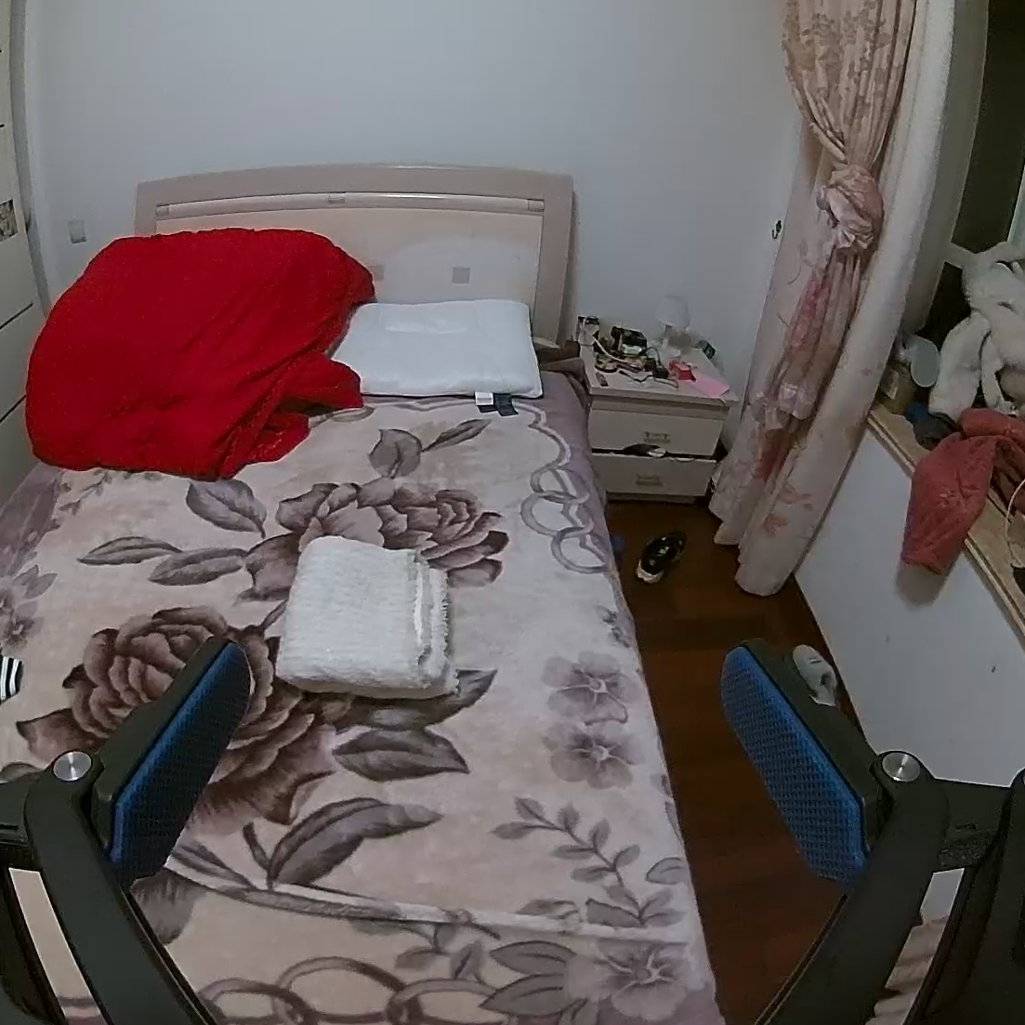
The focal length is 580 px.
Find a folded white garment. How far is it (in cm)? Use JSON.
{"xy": [369, 629], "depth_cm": 77.3}
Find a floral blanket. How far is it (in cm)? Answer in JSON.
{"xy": [490, 824], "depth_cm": 64.1}
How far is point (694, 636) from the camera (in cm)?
145.0
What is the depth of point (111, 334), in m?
1.155
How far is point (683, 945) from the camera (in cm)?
51.1
